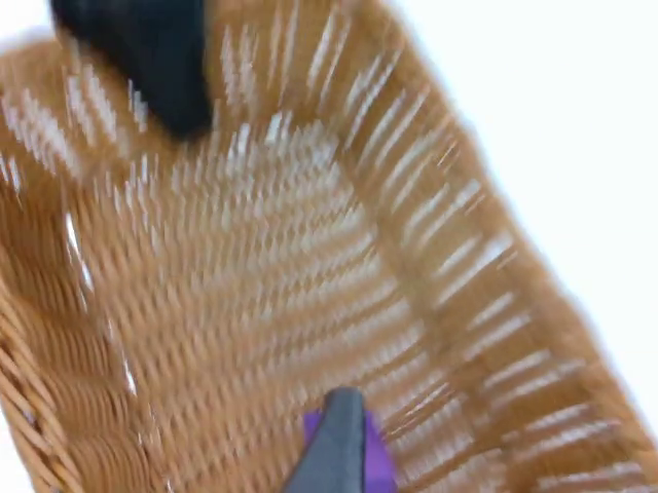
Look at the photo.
* **the surface at (618, 148) range from camera:** 0.447 m
* **estimated depth of the surface at (341, 430):** 0.098 m
* **the surface at (651, 294) depth estimate:** 0.400 m
* **estimated depth of the surface at (649, 125):** 0.459 m
* **camera range to the surface at (655, 206):** 0.428 m
* **shallower of the surface at (650, 343) and the surface at (653, 153):** The surface at (650, 343)
